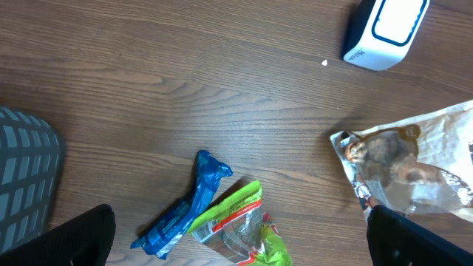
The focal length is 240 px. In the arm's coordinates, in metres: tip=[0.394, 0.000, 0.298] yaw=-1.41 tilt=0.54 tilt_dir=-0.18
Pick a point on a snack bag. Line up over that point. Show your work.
Snack bag: pixel (233, 228)
Going straight down, the gripper lands at: (202, 164)
Offset right in the picture ≈ 0.045 m
Offset up in the picture ≈ -0.091 m
Picture right, in the arm's axes = (cos(yaw), sin(yaw)) = (cos(-1.41), sin(-1.41)) = (0.160, -0.987)
Picture up, in the arm's axes = (-sin(yaw), cos(yaw)) = (0.987, 0.160)
Move = offset right * picture right + offset up * picture up = 0.045 * (0.160, -0.987) + (-0.091) * (0.987, 0.160) = (-0.083, -0.059) m
Target = tip + move = (0.394, 0.000) + (-0.083, -0.059) = (0.311, -0.059) m
Length of the move = sqrt((-0.083)^2 + (-0.059)^2) = 0.102 m
Lined up to begin with (within 0.02 m)? 0.102 >= 0.02, so no
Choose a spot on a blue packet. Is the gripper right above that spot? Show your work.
Blue packet: pixel (160, 239)
Going straight down, the gripper lands at: (202, 164)
Offset right in the picture ≈ -0.060 m
Offset up in the picture ≈ -0.106 m
Picture right, in the arm's axes = (cos(yaw), sin(yaw)) = (cos(-1.41), sin(-1.41)) = (0.160, -0.987)
Picture up, in the arm's axes = (-sin(yaw), cos(yaw)) = (0.987, 0.160)
Move = offset right * picture right + offset up * picture up = -0.060 * (0.160, -0.987) + (-0.106) * (0.987, 0.160) = (-0.114, 0.042) m
Target = tip + move = (0.394, 0.000) + (-0.114, 0.042) = (0.280, 0.042) m
Length of the move = sqrt((-0.114)^2 + 0.042^2) = 0.121 m
Lined up (within 0.02 m)? 0.121 >= 0.02, so no
